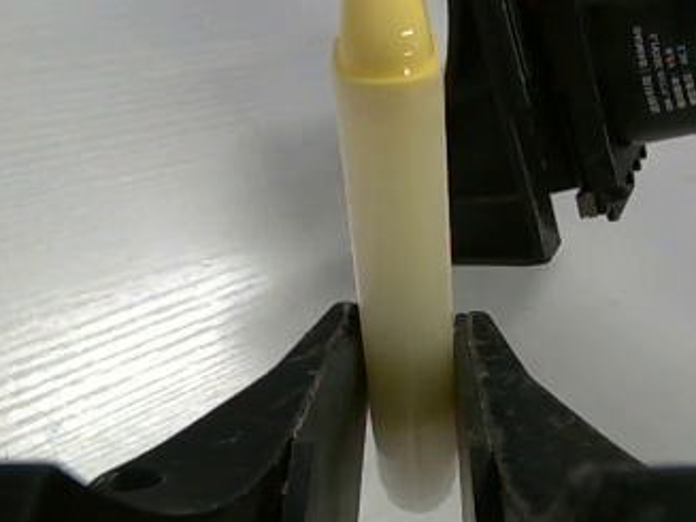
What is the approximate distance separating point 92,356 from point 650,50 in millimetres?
212

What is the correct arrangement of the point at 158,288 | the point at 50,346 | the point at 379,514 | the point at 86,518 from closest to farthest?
the point at 86,518, the point at 379,514, the point at 50,346, the point at 158,288

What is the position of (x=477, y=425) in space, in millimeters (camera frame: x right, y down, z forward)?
(15, 18, 92)

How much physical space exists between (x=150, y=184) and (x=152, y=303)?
5.1 cm

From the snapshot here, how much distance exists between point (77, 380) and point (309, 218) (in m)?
0.114

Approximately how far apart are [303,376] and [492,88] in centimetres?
17.0

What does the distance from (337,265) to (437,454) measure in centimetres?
26.6

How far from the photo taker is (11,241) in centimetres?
30.2

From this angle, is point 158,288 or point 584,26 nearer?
point 584,26

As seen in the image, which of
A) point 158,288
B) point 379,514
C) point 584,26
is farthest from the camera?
point 158,288

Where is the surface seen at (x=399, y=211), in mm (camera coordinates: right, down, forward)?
(7, -7, 113)

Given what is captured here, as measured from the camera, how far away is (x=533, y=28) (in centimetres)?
26.0

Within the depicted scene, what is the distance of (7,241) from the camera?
0.990 feet

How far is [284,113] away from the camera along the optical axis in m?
0.377

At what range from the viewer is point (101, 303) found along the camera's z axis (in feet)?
0.994

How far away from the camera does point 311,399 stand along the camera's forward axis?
3.99 inches

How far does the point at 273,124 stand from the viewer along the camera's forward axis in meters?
0.371

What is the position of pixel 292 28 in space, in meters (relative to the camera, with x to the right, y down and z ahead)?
(-0.026, -0.112, 0.404)

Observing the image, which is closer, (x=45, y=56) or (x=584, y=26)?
(x=584, y=26)

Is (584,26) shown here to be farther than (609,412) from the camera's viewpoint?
No

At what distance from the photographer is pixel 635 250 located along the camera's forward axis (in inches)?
16.56

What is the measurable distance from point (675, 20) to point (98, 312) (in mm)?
218

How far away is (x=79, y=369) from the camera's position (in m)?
0.289
